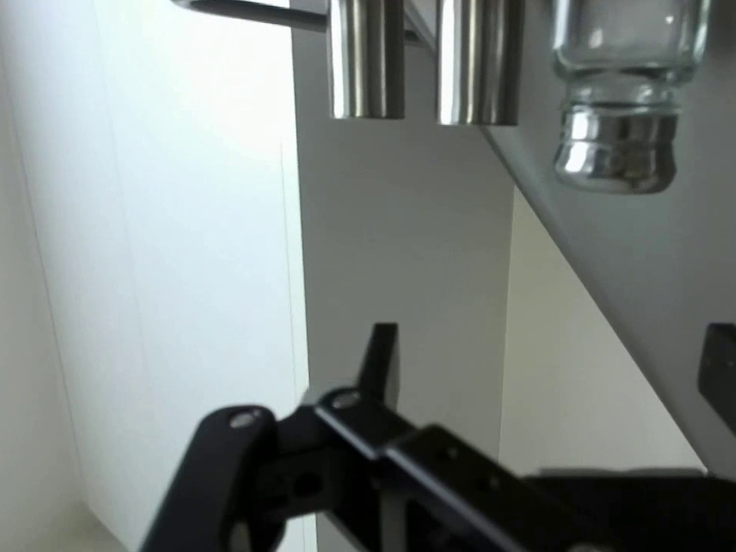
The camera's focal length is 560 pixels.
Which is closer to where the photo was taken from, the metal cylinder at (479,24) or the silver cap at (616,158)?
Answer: the silver cap
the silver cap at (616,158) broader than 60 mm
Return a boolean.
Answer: false
